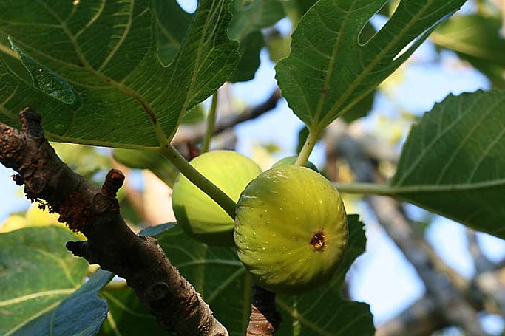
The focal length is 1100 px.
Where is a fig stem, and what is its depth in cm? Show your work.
Location: (200, 180)
Endpoints: (163, 147), (235, 213)
Apparent span = sqrt((235 - 163)**2 + (213 - 147)**2) = 98 px
Physical span ~ 3.9 cm
Distance = focal length * physical span / apparent span = 1100 * 3.9 / 98 = 43.8 cm
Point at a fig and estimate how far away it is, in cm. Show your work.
Location: (290, 229)
Endpoints: (288, 165), (293, 294)
Apparent span = sqrt((293 - 288)**2 + (294 - 165)**2) = 129 px
Physical span ~ 5.0 cm
Distance = focal length * physical span / apparent span = 1100 * 5.0 / 129 = 42.6 cm
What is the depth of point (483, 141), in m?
0.558
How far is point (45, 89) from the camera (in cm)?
40.2
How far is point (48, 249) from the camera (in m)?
0.562
